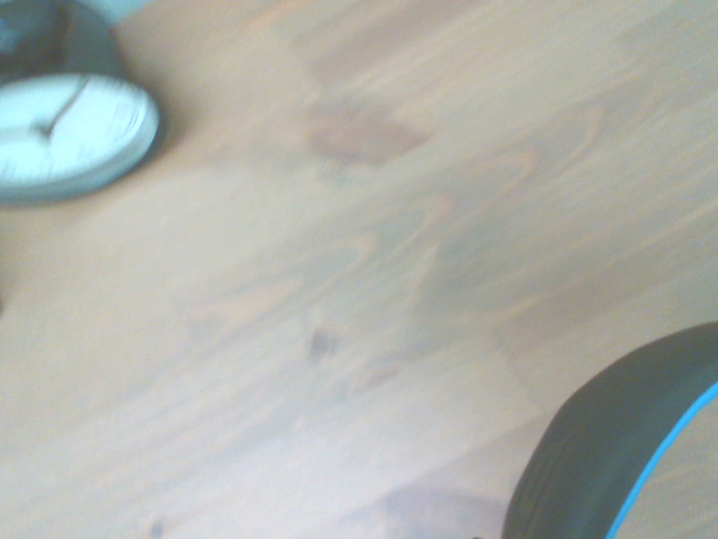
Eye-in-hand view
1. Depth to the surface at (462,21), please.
about 33.9 centimeters
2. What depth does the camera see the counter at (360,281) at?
about 31.5 centimeters
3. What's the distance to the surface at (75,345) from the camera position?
about 32.4 centimeters
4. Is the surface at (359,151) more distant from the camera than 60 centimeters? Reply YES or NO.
NO
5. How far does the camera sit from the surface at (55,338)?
about 32.6 centimeters
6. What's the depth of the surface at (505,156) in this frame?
about 32.0 centimeters
